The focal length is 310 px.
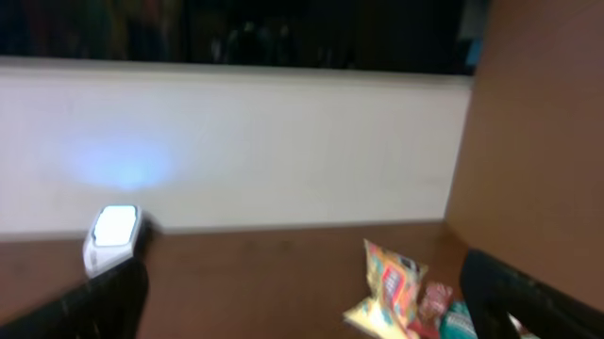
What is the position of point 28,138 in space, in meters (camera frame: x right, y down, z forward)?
(-0.561, -0.061, 0.629)

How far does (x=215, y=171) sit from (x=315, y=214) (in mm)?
272

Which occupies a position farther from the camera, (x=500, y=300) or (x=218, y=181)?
(x=218, y=181)

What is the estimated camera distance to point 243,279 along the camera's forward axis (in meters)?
0.612

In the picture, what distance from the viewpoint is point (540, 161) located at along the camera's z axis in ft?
1.785

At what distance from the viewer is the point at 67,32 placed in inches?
24.70

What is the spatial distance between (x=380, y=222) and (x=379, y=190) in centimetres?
9.8

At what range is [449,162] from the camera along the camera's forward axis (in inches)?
30.76

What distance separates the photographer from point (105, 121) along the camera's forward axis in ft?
2.092

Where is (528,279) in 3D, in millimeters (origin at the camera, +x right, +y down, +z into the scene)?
(54, 26, 72)

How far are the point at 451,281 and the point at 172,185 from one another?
0.646 meters

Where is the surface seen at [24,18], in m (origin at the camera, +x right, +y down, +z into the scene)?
(-0.551, -0.301, 0.610)

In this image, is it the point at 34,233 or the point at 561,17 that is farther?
the point at 34,233

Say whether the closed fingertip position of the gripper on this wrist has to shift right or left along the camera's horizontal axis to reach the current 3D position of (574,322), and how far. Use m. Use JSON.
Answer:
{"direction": "right", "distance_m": 0.052}

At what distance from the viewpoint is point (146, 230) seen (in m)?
0.728

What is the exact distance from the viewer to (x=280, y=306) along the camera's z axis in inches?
21.90

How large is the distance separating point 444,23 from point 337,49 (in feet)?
0.897

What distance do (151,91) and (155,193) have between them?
23.4 cm

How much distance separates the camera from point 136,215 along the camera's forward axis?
2.143 feet

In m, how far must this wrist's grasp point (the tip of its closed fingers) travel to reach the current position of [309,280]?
0.559

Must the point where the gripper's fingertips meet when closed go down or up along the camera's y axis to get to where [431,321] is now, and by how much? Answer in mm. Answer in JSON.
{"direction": "down", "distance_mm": 218}

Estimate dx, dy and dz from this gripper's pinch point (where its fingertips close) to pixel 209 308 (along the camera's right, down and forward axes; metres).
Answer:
(-0.161, 0.216, 0.449)

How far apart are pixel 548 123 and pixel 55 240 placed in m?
1.026

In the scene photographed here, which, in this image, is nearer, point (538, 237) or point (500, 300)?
point (500, 300)

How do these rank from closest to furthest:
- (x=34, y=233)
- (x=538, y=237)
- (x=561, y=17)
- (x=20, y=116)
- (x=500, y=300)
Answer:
(x=500, y=300) < (x=561, y=17) < (x=538, y=237) < (x=20, y=116) < (x=34, y=233)

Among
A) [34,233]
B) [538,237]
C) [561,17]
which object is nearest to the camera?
[561,17]

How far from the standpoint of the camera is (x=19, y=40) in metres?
0.621
